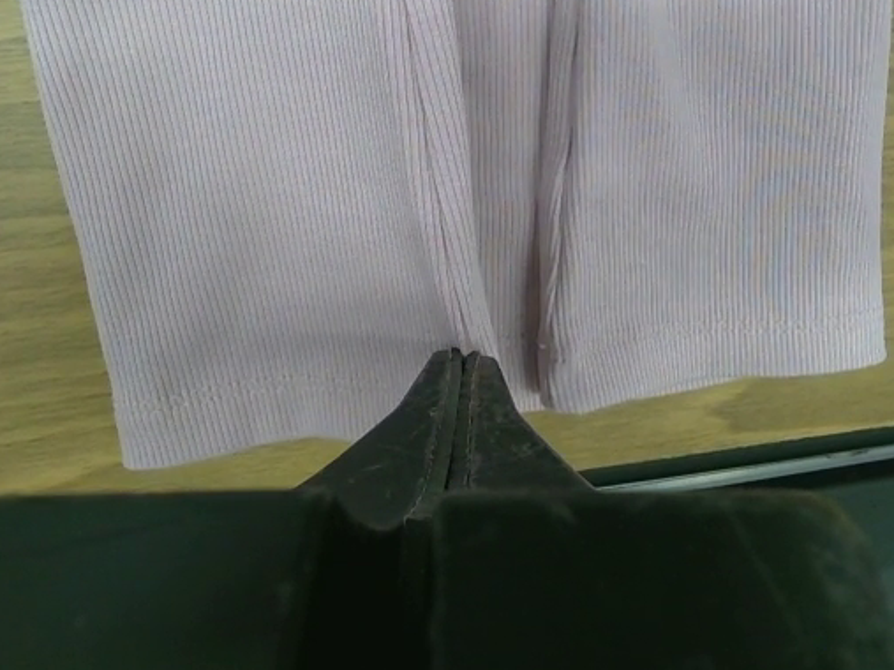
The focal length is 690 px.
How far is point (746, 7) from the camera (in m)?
0.16
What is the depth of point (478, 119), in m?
0.16
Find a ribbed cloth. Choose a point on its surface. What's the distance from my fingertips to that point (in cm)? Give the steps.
Where the fingertips would meet: at (466, 369), depth ≈ 14.9 cm
Ribbed cloth: at (545, 115), depth ≈ 16.5 cm
Ahead = object depth - fingertip depth = 16.5 - 14.9 = 1.6 cm
Right of the fingertips ≈ 1.8 cm
Down from the fingertips ≈ -5.9 cm
Straight-line distance = √(ahead² + right² + down²) = √(1.6² + 1.8² + (-5.9)²) = 6.4 cm
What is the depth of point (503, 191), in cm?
16.9
